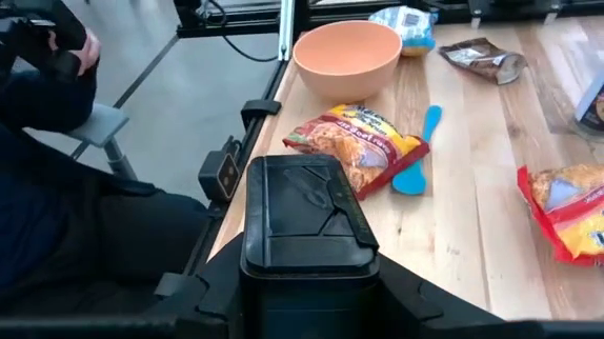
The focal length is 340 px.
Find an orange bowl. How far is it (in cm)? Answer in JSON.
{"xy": [345, 54], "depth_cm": 52.5}
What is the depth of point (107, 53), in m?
2.877
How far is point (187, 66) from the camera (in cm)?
247.0
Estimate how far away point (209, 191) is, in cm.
40.3
